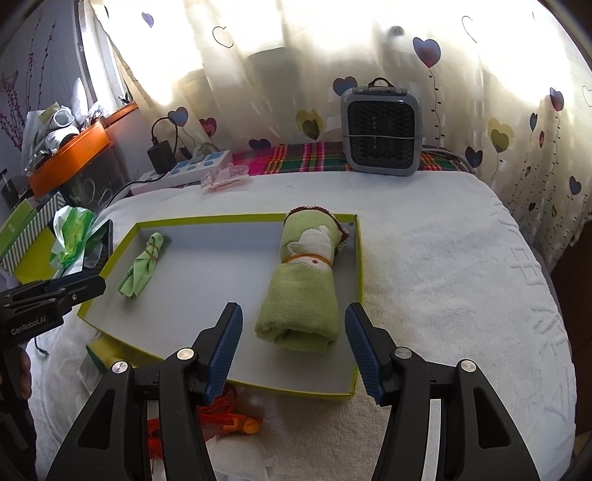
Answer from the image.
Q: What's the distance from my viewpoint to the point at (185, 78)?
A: Approximately 372mm
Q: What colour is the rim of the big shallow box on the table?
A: The rim of the box is yellow-green.
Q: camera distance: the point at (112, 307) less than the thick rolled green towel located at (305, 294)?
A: No
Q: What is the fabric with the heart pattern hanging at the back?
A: A curtain
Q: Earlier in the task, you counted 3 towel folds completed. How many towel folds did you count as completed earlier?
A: 3 folds
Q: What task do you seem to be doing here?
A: I seem to be handling or folding towels in a shallow box on the table.
